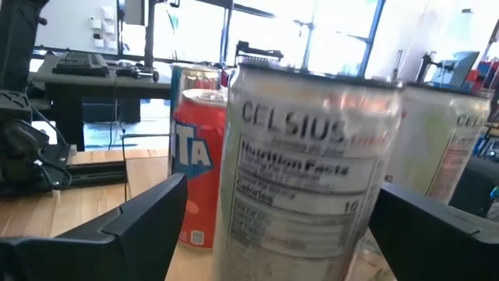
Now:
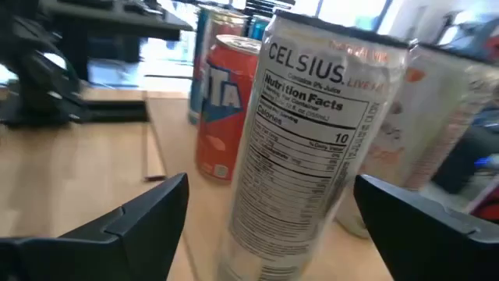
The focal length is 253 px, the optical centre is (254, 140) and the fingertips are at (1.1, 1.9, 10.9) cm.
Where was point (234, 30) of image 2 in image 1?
[208, 84]
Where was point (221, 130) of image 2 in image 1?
[193, 191]
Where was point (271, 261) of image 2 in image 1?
out of view
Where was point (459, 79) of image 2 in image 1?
[446, 115]
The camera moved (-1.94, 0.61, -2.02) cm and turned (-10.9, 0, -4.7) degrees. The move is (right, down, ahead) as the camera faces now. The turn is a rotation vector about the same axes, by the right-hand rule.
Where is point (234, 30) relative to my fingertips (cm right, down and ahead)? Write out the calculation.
In image 1: (208, 84)
Lens distortion: small
Corrected for the turn = (208, 84) rotated by (10.9, 0, 4.7) degrees = (212, 27)
Disparity in x = 212 - 234 = -22 px
Pixels from centre = 212 - 254 = -42 px
Depth = (focal length · move right - pixels from centre · move ahead) / disparity = (253 · (-1.94) - (-42) · (-2.02)) / (-22) = (-490.82 - 84.84) / (-22) = -575.66 / (-22) = 26.2 cm
Right of the camera = (x - centre x) · depth / focal length = (234 - 254) · 26.2 / 253 = -2.1 cm
Down from the camera = (y - centre y) · depth / focal length = (30 - 140) · 26.2 / 253 = -11.4 cm
Offset = (right, down, depth) - fingertips = (-2.1, -11.4, 26.2) - (1.1, 1.9, 10.9) = (-3.2, -13.3, 15.3) cm
Between the fingers? no
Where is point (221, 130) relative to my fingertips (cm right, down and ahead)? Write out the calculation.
In image 1: (193, 191)
Lens distortion: small
Corrected for the turn = (193, 191) rotated by (10.9, 0, 4.7) degrees = (192, 137)
Disparity in x = 192 - 221 = -29 px
Pixels from centre = 192 - 254 = -62 px
Depth = (focal length · move right - pixels from centre · move ahead) / disparity = (253 · (-1.94) - (-62) · (-2.02)) / (-29) = (-490.82 - 125.24) / (-29) = -616.06 / (-29) = 21.2 cm
Right of the camera = (x - centre x) · depth / focal length = (221 - 254) · 21.2 / 253 = -2.8 cm
Down from the camera = (y - centre y) · depth / focal length = (130 - 140) · 21.2 / 253 = -0.8 cm
Offset = (right, down, depth) - fingertips = (-2.8, -0.8, 21.2) - (1.1, 1.9, 10.9) = (-3.9, -2.7, 10.3) cm
Between the fingers? no
